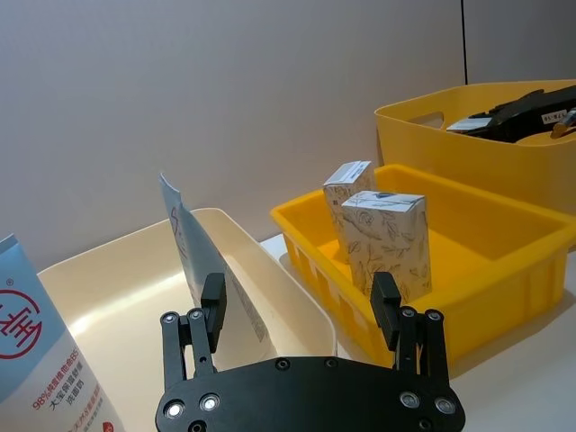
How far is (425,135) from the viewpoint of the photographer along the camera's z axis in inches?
16.45

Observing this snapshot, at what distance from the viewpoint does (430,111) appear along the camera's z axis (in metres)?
0.55

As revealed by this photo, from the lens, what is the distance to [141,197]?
17.36 inches

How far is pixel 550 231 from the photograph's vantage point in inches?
10.70

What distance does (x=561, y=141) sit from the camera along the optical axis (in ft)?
0.93

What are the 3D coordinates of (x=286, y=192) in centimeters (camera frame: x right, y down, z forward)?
(-0.1, -3.7, 51.1)

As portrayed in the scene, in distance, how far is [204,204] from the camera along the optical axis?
0.47 meters

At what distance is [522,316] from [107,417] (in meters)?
0.31

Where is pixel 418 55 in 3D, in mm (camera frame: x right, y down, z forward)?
(195, -240, 520)

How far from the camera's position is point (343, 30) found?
18.40 inches

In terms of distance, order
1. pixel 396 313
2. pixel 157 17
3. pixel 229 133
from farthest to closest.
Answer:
pixel 229 133 > pixel 157 17 > pixel 396 313

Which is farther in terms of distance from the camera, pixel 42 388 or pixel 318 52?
pixel 318 52

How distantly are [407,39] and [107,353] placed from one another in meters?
0.56

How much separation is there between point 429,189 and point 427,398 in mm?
315

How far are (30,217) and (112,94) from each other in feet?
0.56

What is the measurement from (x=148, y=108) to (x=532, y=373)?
1.440ft

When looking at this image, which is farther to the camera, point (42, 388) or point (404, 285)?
point (404, 285)

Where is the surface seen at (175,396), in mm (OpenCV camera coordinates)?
(-36, 59, 115)

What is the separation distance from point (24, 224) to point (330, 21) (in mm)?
448

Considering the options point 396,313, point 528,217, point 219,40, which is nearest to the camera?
point 396,313

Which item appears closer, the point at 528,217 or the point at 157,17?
the point at 528,217

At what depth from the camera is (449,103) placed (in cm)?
55.8

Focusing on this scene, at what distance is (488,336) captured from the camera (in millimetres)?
261
